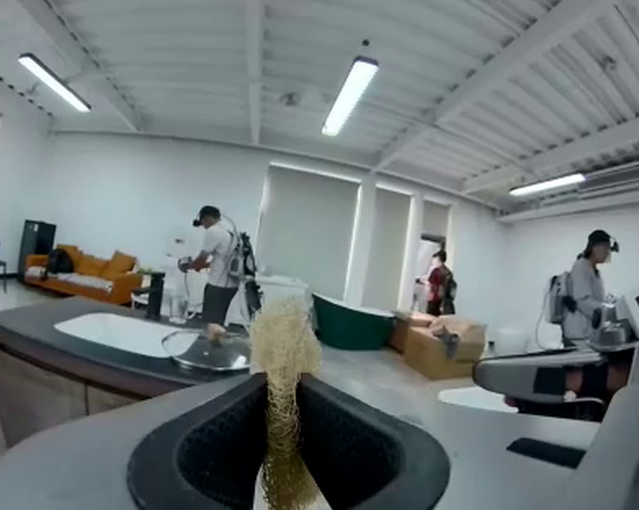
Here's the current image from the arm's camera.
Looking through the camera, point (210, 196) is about 3.4 metres away.
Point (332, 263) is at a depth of 4.0 metres.
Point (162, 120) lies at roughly 3.0 metres from the camera.
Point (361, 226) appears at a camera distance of 4.1 metres.
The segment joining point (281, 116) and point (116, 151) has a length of 2.7 metres.
